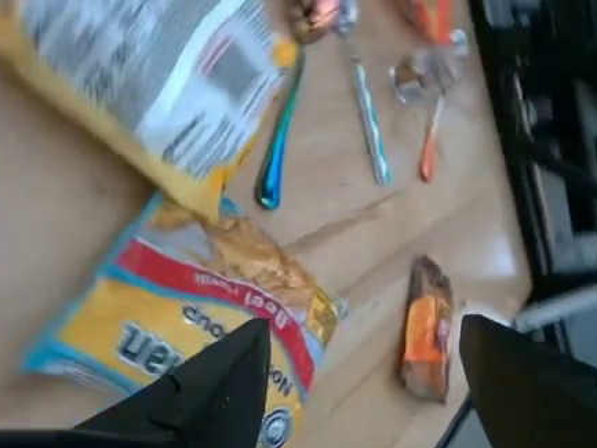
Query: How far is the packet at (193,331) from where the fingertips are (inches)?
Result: 4.3 inches from the fingertips.
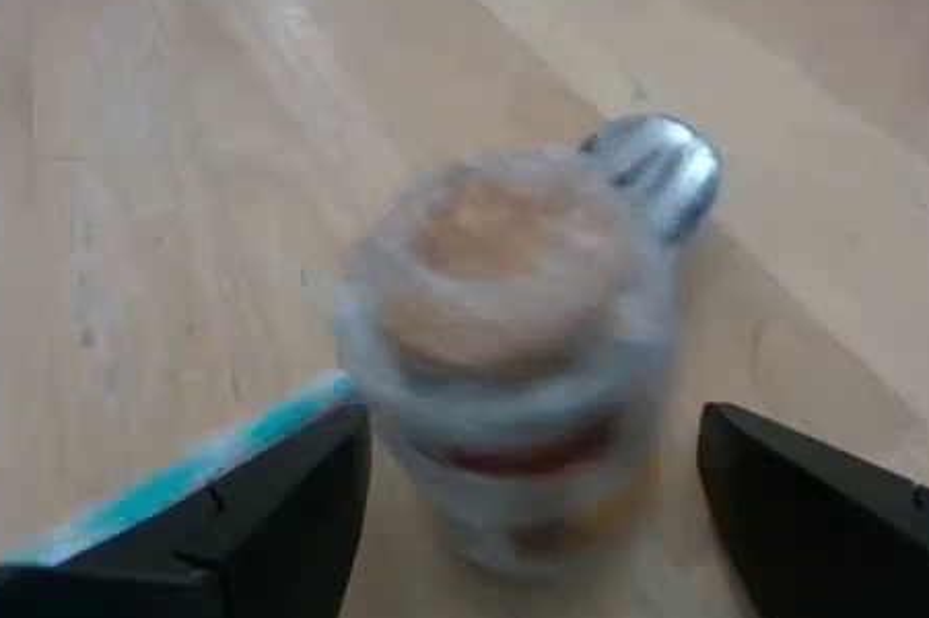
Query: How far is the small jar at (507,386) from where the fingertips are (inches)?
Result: 1.2 inches from the fingertips.
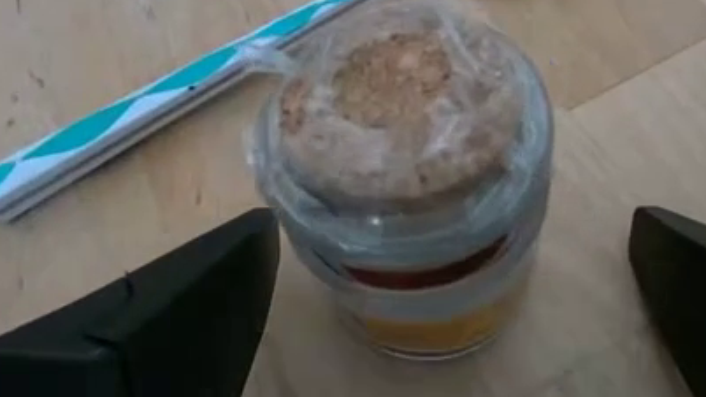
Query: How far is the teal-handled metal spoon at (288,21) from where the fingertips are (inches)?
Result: 2.8 inches from the fingertips.
